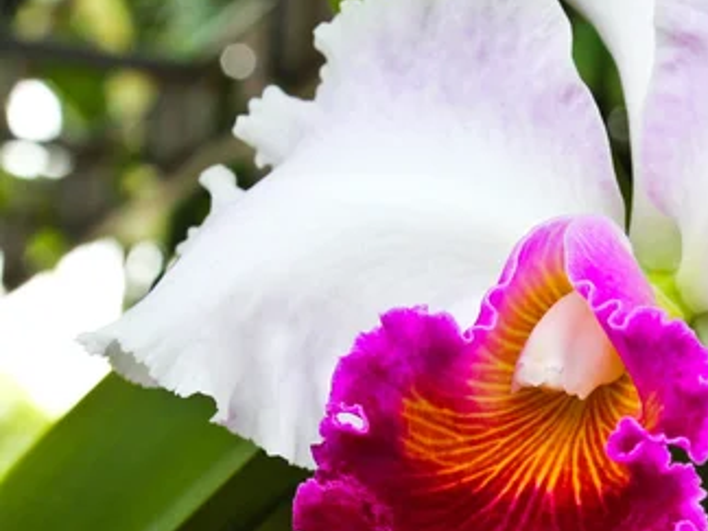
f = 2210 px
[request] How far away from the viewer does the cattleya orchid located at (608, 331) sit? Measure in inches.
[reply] I'd estimate 11.9 inches.
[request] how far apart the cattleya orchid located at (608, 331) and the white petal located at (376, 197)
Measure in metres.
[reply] 0.046 metres or so.
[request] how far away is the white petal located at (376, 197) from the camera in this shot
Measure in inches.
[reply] About 12.8 inches from the camera.
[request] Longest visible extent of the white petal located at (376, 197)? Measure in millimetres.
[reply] Maybe 79 millimetres.
